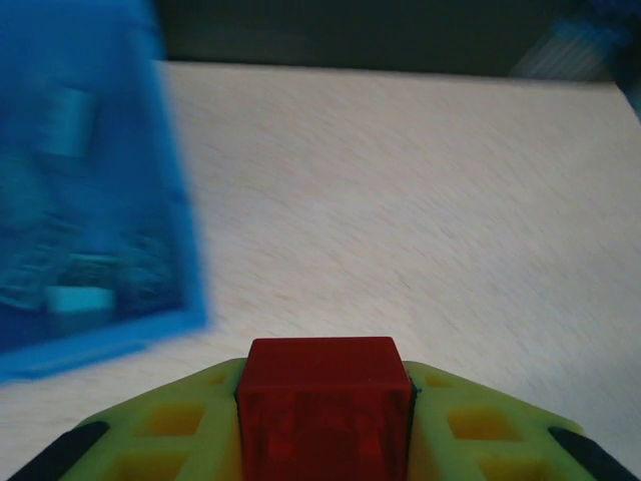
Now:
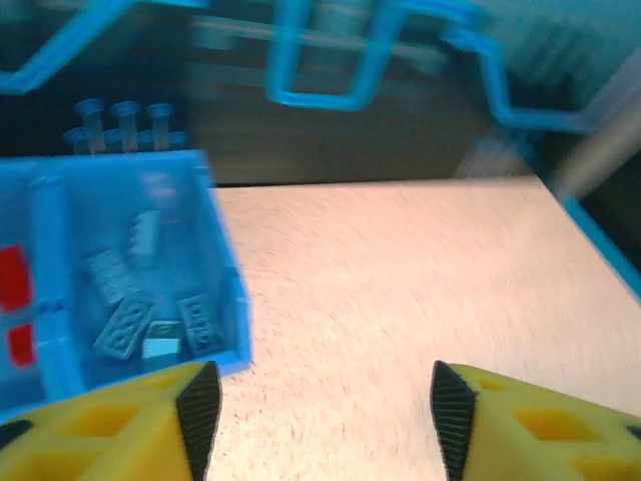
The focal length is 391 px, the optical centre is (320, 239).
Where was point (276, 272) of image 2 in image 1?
[262, 190]
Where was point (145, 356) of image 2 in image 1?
[56, 309]
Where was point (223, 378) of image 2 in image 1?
[178, 340]
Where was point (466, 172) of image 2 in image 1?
[527, 71]
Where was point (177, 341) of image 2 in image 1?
[104, 292]
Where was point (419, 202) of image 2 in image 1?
[461, 106]
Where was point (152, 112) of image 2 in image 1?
out of view
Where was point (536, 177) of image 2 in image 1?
[615, 87]
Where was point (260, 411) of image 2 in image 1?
hidden
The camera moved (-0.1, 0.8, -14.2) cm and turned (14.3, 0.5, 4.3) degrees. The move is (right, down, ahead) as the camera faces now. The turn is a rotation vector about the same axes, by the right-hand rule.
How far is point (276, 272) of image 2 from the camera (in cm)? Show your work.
In image 1: (262, 190)
Lens distortion: small
Without the rotation = (262, 190) rotated by (-14.3, -0.5, -4.3) degrees = (259, 293)
Shift in y = 293 - 272 = 21 px
Pixels from centre = 293 - 239 = 54 px
Depth = (focal length * move down - pixels from centre * move ahead) / shift = (391 * 0.8 - 54 * (-14.2)) / 21 = (312.8 - (-766.8)) / 21 = 1079.6 / 21 = 51.4 cm
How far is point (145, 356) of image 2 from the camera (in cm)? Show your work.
In image 1: (56, 309)
Lens distortion: small
Without the rotation = (56, 309) rotated by (-14.3, -0.5, -4.3) degrees = (38, 440)
Shift in x = 38 - 145 = -107 px
Pixels from centre = 38 - 320 = -282 px
Depth = (focal length * move right - pixels from centre * move ahead) / shift = (391 * (-0.1) - (-282) * (-14.2)) / (-107) = (-39.1 - 4004.4) / (-107) = -4043.5 / (-107) = 37.8 cm
